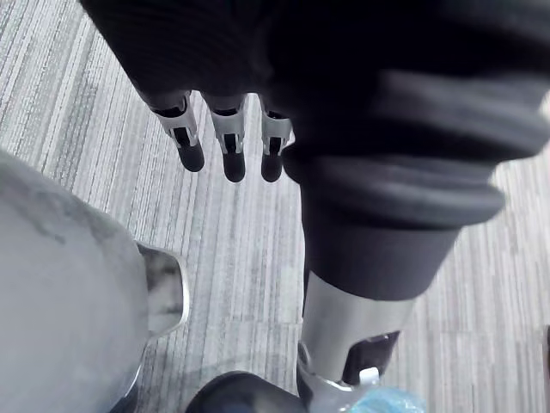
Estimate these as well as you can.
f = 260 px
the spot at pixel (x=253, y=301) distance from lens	45.5cm
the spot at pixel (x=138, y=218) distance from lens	39.1cm
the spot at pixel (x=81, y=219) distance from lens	10.4cm
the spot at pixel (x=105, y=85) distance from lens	40.3cm
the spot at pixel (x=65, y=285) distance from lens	8.6cm
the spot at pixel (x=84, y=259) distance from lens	9.7cm
